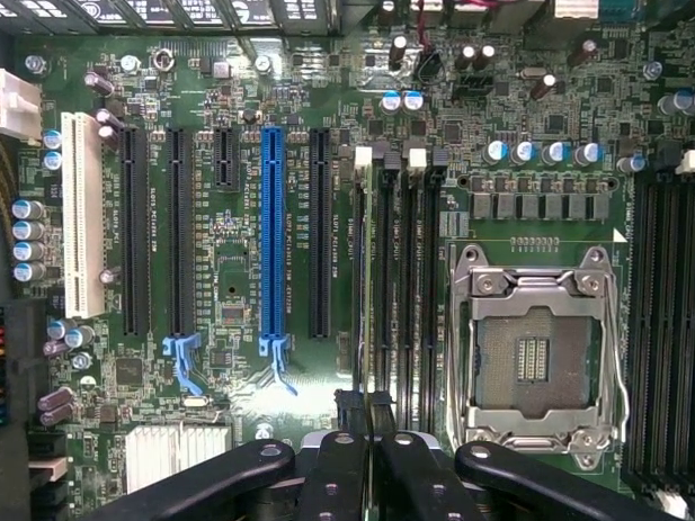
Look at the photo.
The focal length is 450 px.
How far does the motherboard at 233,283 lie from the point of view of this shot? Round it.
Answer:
0.20 m.
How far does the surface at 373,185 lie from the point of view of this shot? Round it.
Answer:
0.19 m.
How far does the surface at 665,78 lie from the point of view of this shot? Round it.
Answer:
0.20 m.
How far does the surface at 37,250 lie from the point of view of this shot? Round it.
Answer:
0.19 m.
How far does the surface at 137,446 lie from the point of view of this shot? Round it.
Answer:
0.19 m.
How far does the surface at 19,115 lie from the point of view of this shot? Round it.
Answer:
0.18 m.
